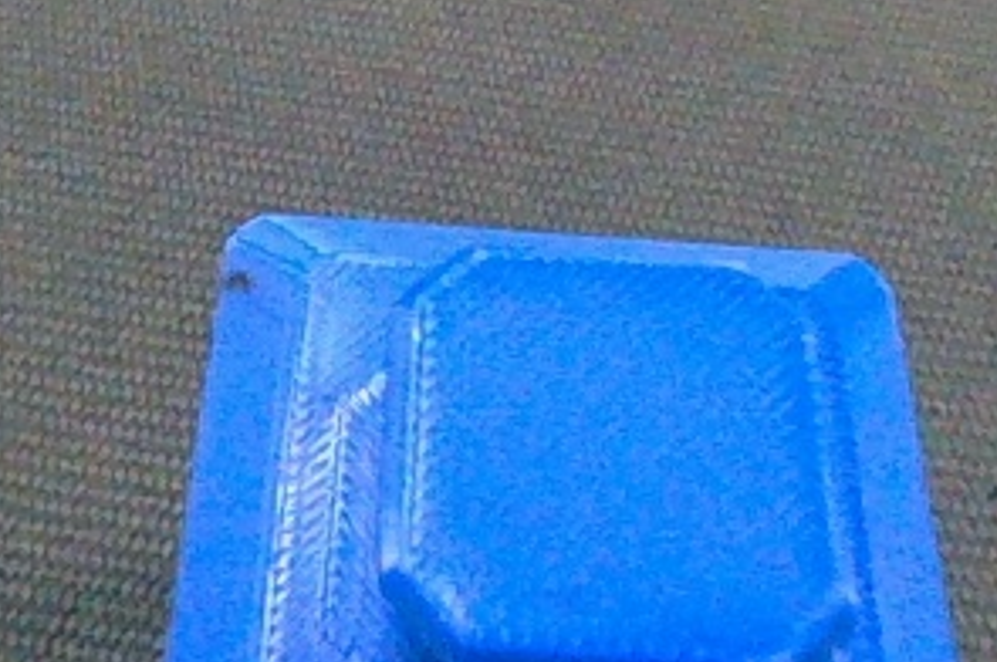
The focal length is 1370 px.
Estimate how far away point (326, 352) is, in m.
0.082
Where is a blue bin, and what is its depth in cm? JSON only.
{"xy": [559, 613], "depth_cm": 6.3}
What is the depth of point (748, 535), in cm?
6.7
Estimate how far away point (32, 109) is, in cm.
18.7
